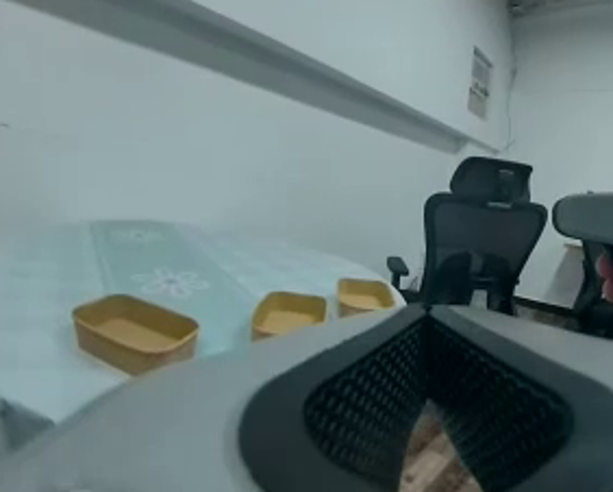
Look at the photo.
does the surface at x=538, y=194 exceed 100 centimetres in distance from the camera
Yes.
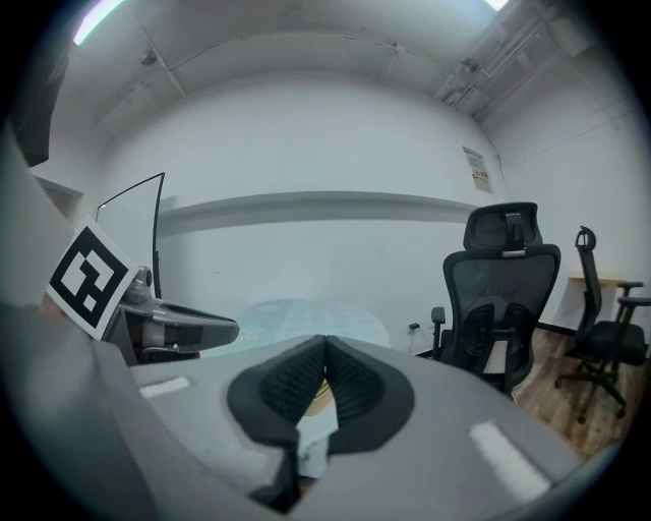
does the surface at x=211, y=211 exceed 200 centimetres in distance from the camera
No.
